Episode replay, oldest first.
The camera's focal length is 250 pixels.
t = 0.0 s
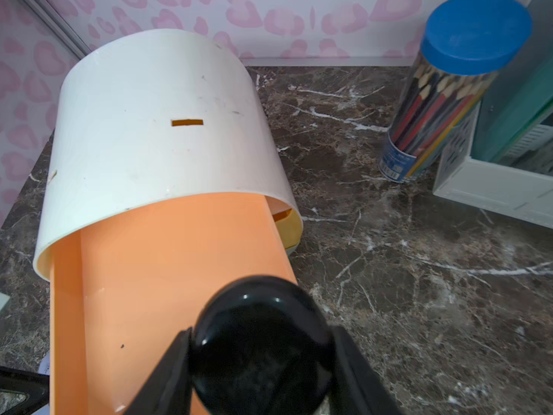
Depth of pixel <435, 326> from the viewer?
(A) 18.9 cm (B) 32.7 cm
B
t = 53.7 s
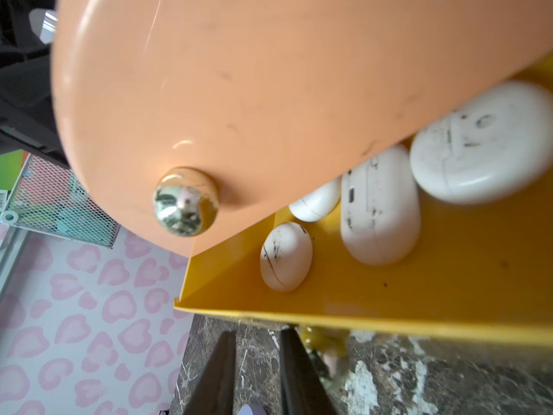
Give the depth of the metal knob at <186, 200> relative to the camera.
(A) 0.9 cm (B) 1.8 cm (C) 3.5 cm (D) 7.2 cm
D
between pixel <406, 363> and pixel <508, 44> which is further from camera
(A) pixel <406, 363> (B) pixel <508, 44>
A
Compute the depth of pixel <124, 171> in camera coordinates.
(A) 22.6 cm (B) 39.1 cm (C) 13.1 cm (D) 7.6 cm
D
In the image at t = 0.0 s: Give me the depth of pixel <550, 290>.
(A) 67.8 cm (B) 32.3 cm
B
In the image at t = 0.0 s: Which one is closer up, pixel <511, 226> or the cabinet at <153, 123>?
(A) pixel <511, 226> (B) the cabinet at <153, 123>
B
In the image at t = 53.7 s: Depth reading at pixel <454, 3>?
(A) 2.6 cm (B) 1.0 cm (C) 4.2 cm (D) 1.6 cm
C
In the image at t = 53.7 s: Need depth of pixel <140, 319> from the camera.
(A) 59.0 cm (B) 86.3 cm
A
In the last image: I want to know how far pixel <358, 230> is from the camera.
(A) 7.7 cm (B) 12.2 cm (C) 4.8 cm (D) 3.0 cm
B
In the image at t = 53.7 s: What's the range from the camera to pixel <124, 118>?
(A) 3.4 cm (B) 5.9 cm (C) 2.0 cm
B
